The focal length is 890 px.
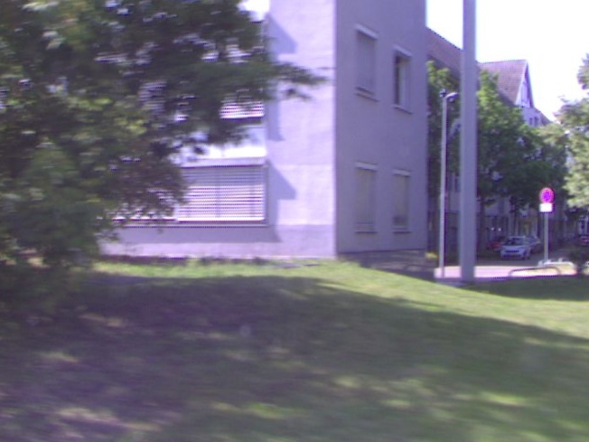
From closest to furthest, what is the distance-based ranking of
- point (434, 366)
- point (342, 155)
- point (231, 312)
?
point (434, 366) → point (231, 312) → point (342, 155)

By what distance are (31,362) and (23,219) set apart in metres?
1.39

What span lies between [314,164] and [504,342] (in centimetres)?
1118

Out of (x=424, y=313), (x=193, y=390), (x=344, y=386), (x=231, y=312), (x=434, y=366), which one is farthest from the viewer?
(x=424, y=313)

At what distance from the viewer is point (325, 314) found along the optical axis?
9.11 meters

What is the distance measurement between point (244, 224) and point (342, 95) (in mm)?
3525

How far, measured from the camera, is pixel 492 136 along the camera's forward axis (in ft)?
192

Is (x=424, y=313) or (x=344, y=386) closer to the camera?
(x=344, y=386)

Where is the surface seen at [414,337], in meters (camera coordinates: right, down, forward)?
(1.10, 1.05, 8.35)

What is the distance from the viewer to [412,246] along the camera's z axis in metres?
24.3

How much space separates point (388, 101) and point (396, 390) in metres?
16.8

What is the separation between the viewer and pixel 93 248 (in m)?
6.53

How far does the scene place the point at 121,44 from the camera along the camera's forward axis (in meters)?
8.38

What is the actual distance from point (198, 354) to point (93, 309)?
1845 millimetres

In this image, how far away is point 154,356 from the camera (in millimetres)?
6667

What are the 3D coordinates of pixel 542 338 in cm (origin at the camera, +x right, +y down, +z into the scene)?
(254, 117, 941)

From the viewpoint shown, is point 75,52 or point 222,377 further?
point 75,52

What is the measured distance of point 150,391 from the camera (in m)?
5.78

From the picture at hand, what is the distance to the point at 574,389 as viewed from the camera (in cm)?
700

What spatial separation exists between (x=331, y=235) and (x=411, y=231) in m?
5.40

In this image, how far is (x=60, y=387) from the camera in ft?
18.7

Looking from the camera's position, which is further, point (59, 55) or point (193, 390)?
point (59, 55)

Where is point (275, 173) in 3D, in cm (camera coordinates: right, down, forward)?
(-44, -101, 1985)
